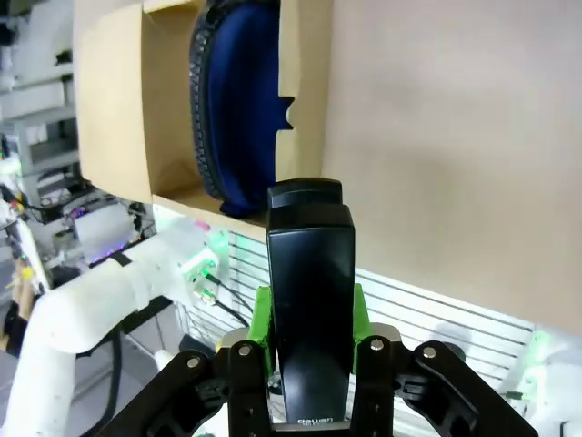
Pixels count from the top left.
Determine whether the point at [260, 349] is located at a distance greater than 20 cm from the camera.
no
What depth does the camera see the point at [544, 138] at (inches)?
roughly 8.4 in
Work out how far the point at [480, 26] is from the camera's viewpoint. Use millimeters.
roughly 208 mm
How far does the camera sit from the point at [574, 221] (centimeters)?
roughly 22.0 cm
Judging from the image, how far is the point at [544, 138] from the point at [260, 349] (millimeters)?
roughly 274 mm
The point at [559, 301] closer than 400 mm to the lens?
yes
